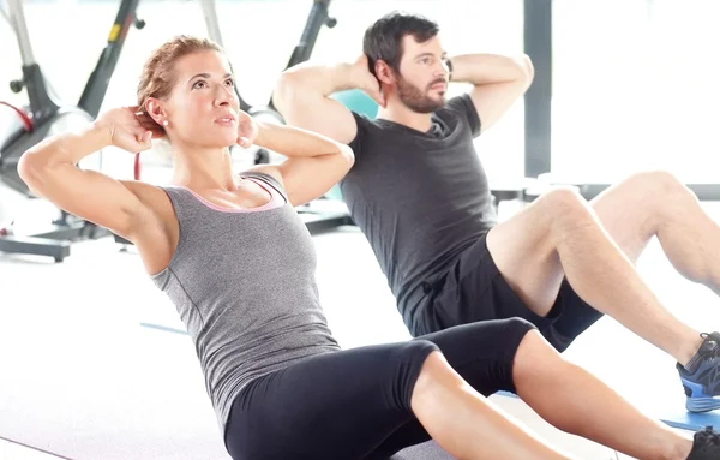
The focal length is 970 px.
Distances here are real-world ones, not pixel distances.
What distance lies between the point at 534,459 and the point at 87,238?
159 inches

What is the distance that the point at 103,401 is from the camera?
8.24ft

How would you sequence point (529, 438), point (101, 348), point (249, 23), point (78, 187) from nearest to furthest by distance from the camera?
point (529, 438), point (78, 187), point (101, 348), point (249, 23)

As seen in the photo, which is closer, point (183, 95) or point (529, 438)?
point (529, 438)

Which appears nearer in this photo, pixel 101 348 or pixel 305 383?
pixel 305 383

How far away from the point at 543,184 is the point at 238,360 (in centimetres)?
273

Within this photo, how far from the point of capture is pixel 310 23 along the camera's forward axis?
523 cm

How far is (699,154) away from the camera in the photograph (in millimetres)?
5914

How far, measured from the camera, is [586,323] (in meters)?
2.23

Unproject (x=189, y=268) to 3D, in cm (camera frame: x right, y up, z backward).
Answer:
(-31, -7, -177)

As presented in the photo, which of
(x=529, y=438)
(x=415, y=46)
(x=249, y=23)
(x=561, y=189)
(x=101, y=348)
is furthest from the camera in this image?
(x=249, y=23)

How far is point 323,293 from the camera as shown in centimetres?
368

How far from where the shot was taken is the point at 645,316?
6.57 ft

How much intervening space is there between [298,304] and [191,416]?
2.38 feet

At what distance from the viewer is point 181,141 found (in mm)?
1919

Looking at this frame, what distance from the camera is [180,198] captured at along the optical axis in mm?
1825

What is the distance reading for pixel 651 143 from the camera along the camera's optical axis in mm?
6043

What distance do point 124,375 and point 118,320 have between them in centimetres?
66

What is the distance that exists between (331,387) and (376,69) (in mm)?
1226

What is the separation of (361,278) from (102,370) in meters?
1.40

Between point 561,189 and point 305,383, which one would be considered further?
point 561,189

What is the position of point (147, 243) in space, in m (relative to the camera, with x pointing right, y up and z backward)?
(-0.39, -0.02, -1.79)

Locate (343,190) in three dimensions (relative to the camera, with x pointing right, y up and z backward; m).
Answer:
(-0.04, 0.10, -2.54)
